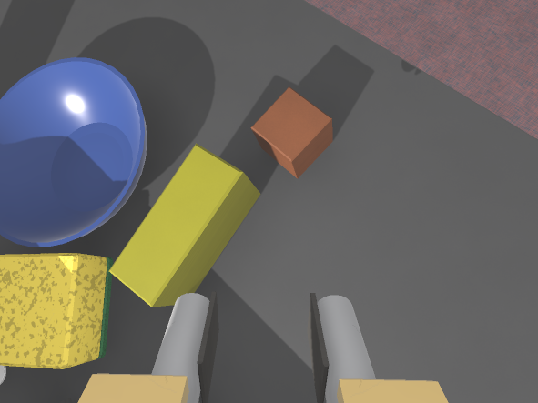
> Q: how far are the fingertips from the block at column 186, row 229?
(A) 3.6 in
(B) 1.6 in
A
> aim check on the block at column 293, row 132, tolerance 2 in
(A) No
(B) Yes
B
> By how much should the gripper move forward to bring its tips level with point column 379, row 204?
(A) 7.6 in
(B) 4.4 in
B
